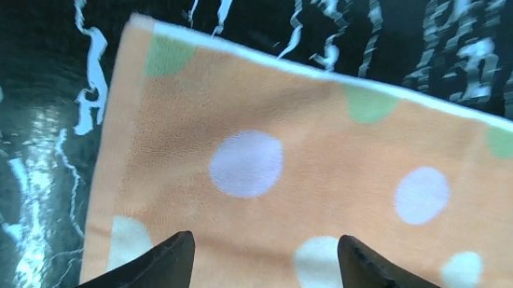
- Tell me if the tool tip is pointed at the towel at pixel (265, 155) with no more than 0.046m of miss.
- yes
